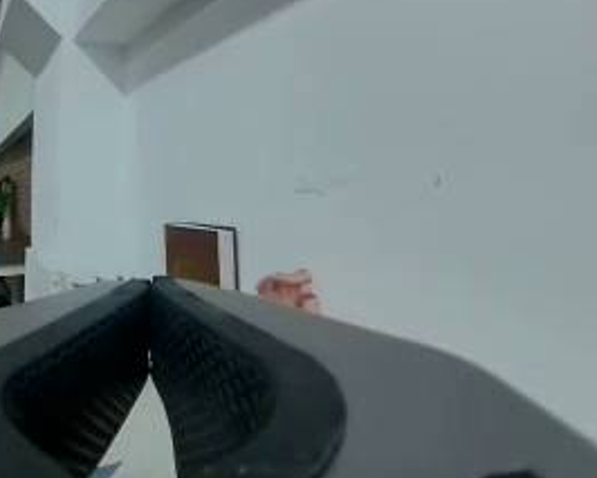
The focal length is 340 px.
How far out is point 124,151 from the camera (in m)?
0.807

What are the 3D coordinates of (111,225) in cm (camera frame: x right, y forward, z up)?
(-47.8, 81.9, 1.1)

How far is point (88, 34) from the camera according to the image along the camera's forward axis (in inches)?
25.15

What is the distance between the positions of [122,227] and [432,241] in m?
0.738

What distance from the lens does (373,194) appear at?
18.02 inches

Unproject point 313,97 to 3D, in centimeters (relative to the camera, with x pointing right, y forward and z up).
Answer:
(3.0, 47.6, 19.5)

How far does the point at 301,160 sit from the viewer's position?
50.7 centimetres

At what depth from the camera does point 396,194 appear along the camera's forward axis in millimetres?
442

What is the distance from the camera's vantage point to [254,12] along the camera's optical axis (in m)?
0.497

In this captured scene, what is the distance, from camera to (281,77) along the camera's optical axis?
1.635 feet

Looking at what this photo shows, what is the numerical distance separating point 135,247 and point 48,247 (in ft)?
0.845

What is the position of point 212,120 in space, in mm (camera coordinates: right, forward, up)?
(-153, 602, 217)

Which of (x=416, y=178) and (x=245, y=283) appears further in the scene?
(x=245, y=283)

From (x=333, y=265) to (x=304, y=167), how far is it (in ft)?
0.469

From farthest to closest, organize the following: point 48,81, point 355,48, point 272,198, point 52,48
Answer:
point 48,81
point 52,48
point 272,198
point 355,48

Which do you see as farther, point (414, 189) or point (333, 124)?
point (333, 124)

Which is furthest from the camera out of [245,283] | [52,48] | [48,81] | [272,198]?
[48,81]

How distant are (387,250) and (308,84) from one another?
247 millimetres

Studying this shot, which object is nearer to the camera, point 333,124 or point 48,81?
point 333,124

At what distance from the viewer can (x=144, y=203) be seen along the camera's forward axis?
0.779 meters

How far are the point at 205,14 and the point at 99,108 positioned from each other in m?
0.414

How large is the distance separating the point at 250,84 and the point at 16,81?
6.120 feet

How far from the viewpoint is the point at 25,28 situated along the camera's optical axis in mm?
618
